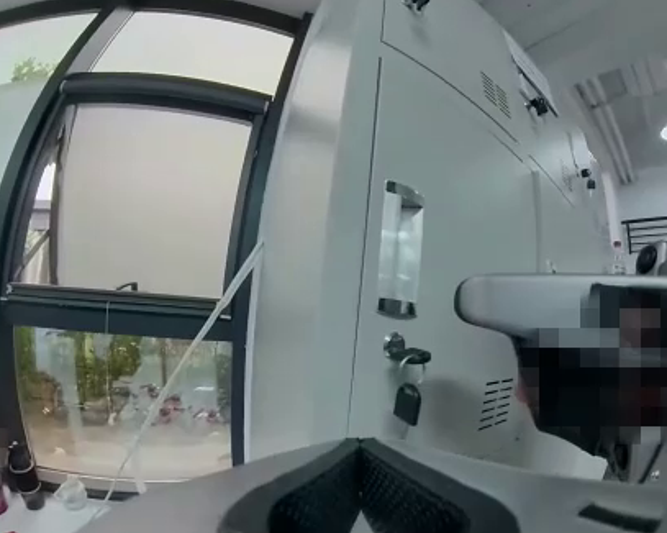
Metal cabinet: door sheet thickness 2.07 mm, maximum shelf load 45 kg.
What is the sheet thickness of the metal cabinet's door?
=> The cabinet's door sheet is 2.07 mm thick.
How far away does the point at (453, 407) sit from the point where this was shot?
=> 19.6 cm
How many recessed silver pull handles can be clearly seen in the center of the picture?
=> There is one recessed silver pull handle.
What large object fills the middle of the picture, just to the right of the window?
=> It is a pale metal cabinet with lockable doors.
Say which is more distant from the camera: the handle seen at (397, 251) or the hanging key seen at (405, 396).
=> the handle
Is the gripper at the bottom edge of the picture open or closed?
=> Closed, with its tips together.
